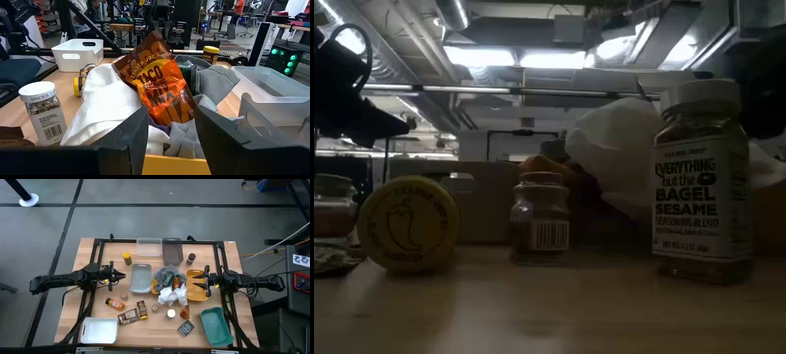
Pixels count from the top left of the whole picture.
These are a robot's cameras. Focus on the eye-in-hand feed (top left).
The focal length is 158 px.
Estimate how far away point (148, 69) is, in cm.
20.0
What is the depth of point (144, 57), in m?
0.202
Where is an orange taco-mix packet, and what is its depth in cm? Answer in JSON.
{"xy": [160, 85], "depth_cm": 19.9}
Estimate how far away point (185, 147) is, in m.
0.159
